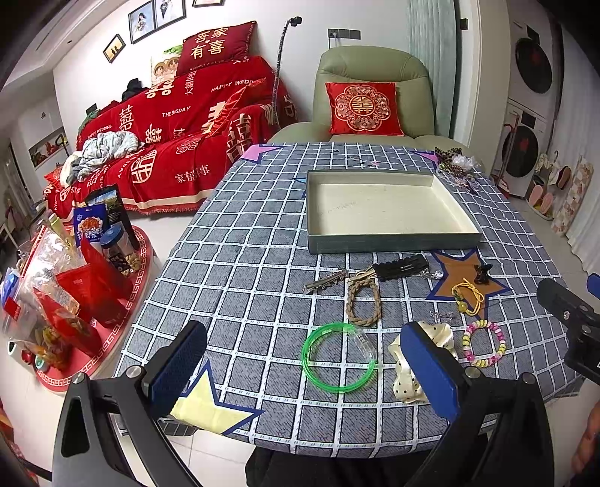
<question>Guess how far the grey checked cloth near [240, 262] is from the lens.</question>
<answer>~32.8 centimeters.</answer>
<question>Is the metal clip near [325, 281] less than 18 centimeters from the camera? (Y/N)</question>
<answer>N.</answer>
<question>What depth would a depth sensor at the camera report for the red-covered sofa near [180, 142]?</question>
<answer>~118.7 centimeters.</answer>
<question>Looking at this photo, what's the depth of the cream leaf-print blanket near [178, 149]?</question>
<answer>Not in this picture.</answer>
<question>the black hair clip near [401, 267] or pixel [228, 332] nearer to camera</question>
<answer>Pixel [228, 332].</answer>
